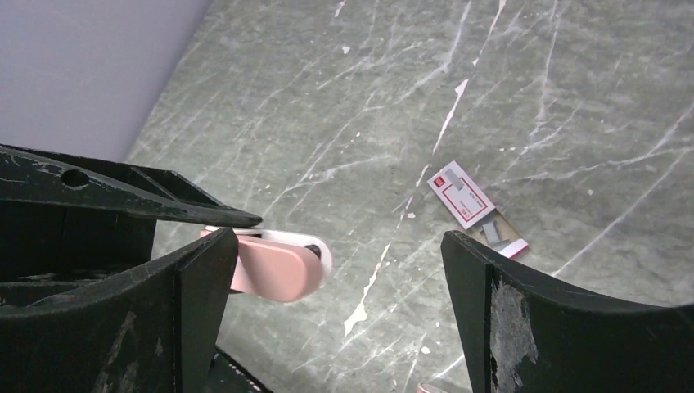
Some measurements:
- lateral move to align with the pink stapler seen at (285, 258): Left 2.2 centimetres.
